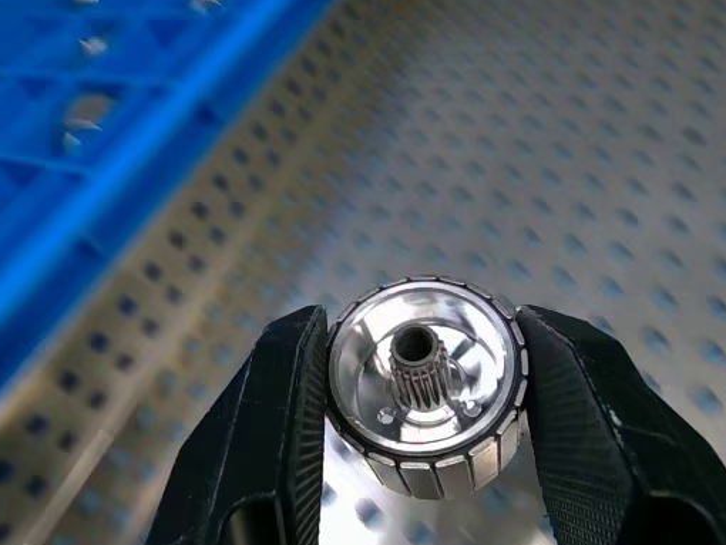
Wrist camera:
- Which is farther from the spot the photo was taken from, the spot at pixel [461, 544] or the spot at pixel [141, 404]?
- The spot at pixel [141, 404].
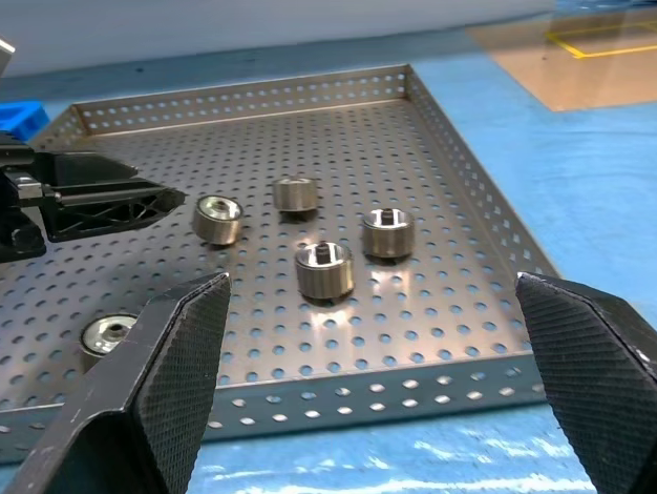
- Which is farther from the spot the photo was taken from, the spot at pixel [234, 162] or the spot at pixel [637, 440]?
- The spot at pixel [234, 162].
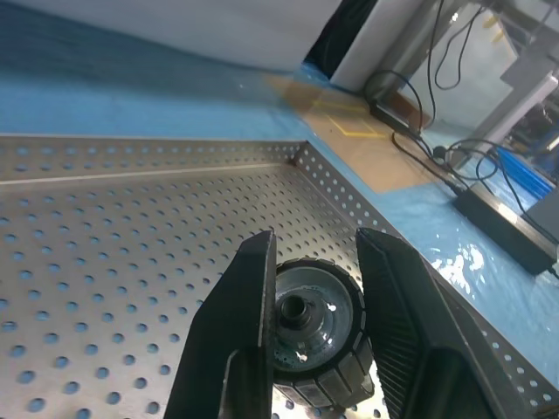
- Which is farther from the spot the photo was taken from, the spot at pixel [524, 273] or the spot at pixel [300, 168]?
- The spot at pixel [524, 273].
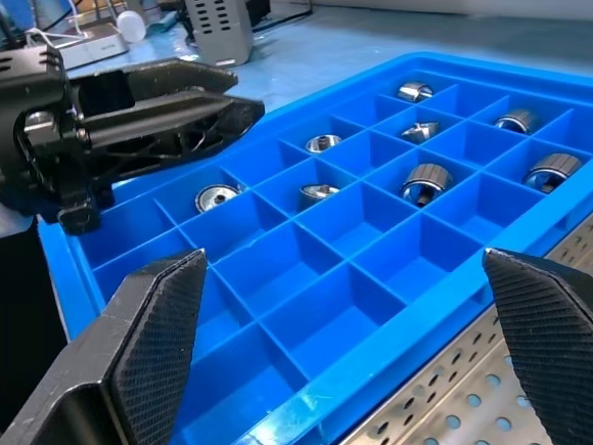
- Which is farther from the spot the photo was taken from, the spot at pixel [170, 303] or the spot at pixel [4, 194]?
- The spot at pixel [4, 194].
